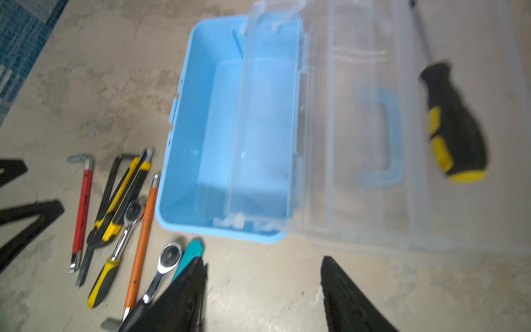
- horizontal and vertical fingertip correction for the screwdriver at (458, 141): 12.6 cm to the right / 4.6 cm up.
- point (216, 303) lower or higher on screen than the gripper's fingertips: Lower.
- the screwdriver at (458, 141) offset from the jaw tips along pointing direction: 5.0 cm.
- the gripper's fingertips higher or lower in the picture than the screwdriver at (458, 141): Lower.
